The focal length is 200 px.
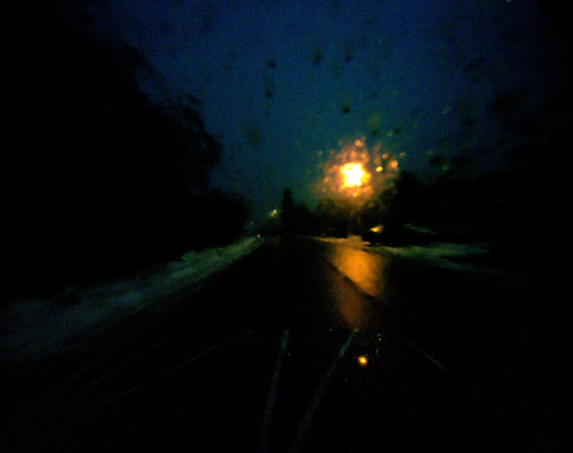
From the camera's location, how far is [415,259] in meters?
8.59

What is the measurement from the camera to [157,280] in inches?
251

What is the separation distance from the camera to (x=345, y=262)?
29.5 ft

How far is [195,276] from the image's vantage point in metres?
6.98

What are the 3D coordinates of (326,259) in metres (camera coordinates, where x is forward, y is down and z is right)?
(10.11, 1.54, 1.97)

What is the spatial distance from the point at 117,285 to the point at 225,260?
4.81m

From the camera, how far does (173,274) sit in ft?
23.1

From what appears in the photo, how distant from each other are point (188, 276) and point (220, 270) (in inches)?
44.5

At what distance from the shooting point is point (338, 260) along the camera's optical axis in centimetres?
948

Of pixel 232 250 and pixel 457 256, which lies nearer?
pixel 457 256

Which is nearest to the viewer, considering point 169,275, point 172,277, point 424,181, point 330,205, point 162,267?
point 424,181

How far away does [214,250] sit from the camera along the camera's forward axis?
46.6 feet

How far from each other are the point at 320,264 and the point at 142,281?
21.5ft

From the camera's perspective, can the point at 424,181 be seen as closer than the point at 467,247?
Yes

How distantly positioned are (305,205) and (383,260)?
5029cm

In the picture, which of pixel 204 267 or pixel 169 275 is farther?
pixel 204 267

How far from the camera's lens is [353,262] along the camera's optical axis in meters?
9.10

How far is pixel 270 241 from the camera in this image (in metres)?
26.8

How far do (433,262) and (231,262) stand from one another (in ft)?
28.2

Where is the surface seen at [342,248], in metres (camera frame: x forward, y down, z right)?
(14.44, 1.44, 3.95)

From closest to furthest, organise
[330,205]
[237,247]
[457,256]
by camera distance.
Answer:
[457,256] → [237,247] → [330,205]

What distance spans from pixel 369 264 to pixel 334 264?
143cm

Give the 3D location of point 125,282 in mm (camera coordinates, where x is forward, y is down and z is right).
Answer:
(6233, 1669, -5041)
